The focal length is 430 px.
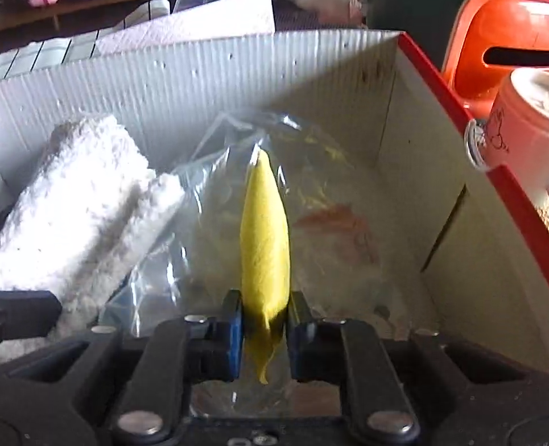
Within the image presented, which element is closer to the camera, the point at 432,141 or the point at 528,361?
the point at 528,361

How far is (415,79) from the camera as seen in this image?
0.21 metres

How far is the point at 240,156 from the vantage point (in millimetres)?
188

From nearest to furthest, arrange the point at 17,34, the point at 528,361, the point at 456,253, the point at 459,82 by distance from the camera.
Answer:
the point at 528,361 < the point at 456,253 < the point at 459,82 < the point at 17,34

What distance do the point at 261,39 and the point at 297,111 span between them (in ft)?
0.18

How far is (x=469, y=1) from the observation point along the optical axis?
0.731ft

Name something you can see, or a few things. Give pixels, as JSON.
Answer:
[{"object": "clear plastic bag", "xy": [333, 213]}]

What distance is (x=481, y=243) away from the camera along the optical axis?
0.566 feet

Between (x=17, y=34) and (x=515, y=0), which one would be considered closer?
(x=515, y=0)

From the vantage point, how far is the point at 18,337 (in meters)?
0.12

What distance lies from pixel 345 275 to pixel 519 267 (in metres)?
0.09

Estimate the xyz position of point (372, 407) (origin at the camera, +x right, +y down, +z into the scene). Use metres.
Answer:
(0.016, 0.031, 0.065)

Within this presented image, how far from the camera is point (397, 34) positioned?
218mm

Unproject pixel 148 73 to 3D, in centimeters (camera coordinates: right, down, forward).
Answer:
(-6.9, -8.2, 21.6)

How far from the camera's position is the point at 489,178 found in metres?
0.16

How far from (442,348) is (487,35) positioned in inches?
9.94

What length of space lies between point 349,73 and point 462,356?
19.1 cm

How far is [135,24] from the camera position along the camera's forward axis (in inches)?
16.35
